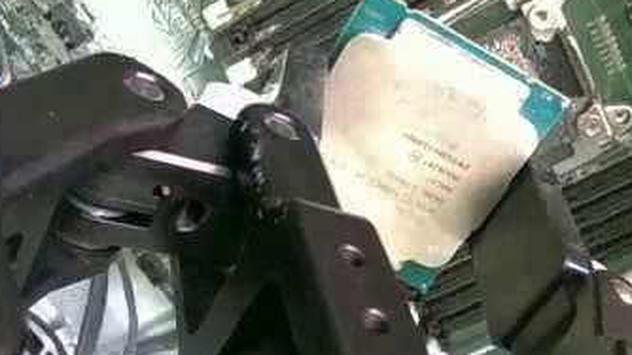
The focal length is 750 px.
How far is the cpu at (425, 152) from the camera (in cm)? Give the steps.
Real size ≈ 4.1 cm
Opposite edges: (325, 92), (498, 197)
Apparent size = √((498 - 325)² + (197 - 92)²) = 202 px
Distance from the camera = focal length × real size / apparent size = 750 × 4.1 / 202 = 15.2 cm
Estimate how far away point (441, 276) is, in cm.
30.2
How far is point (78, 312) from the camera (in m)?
0.325
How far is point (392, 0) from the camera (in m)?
0.134
